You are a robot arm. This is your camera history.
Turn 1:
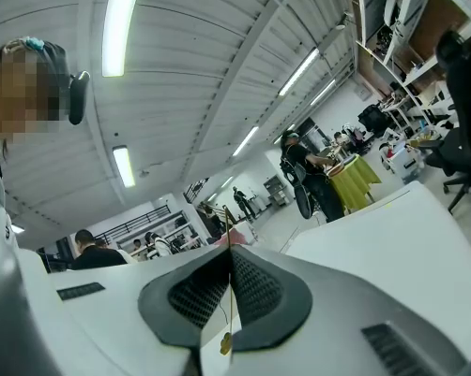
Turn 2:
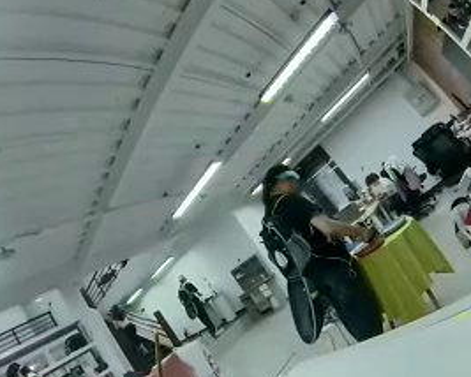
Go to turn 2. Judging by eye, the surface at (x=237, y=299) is 4.72 m from the camera.
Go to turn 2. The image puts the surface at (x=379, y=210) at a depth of 4.75 m.
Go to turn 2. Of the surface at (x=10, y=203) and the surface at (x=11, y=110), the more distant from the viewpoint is the surface at (x=10, y=203).
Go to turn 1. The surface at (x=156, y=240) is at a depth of 2.29 m.
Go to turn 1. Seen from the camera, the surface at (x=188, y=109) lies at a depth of 2.24 m.
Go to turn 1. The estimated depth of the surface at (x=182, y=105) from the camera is 2.07 m.
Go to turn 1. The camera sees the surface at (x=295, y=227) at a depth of 3.04 m.
